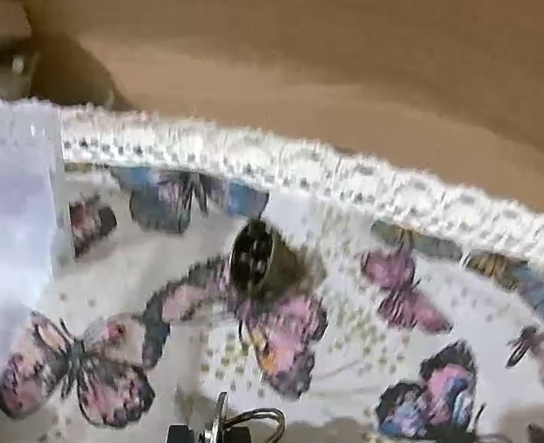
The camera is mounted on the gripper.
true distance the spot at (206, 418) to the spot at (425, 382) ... 0.09 m
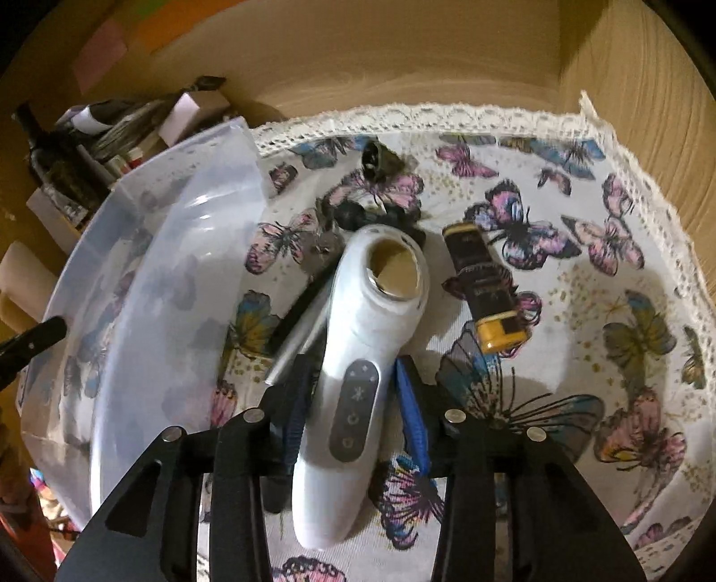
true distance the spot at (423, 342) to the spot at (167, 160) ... 0.24 m
